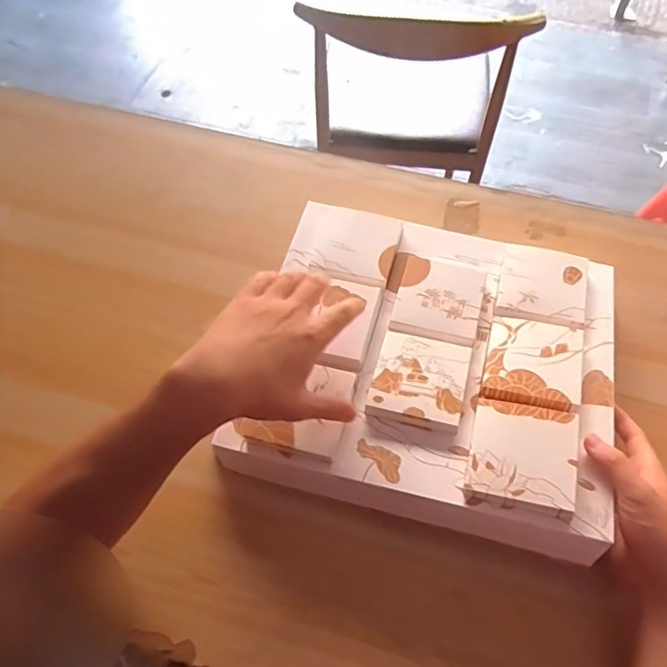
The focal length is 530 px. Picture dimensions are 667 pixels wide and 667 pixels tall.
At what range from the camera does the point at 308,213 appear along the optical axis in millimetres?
609

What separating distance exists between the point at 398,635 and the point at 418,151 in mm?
1054

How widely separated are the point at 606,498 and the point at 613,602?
3.64 inches

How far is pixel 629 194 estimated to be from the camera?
1.71 m

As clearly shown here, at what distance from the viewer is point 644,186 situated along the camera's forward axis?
1.72 metres

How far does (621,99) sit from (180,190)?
1.82m

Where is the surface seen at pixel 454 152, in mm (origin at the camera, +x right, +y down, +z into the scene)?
(278, -418, 1223)

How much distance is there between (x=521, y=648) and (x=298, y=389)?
286 mm

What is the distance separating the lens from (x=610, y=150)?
1800mm

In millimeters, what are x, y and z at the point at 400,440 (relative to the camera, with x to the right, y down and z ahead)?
(60, 97, 477)

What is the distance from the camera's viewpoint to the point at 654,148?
180.1cm

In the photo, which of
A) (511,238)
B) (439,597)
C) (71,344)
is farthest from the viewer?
(511,238)

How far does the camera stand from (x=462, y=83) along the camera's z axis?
134.9cm

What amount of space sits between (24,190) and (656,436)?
0.75 meters

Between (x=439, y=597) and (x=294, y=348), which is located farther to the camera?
(x=439, y=597)

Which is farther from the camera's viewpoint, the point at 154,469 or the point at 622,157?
the point at 622,157

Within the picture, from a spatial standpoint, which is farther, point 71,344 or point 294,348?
point 71,344

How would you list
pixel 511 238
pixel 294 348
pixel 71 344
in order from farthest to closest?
pixel 511 238, pixel 71 344, pixel 294 348

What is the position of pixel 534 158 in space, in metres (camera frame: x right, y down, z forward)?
(0.664, -0.577, 1.746)

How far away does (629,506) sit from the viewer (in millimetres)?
411

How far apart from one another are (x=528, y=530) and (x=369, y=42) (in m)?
0.88

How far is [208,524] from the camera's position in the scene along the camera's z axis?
486 millimetres

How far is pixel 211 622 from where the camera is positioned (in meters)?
0.45
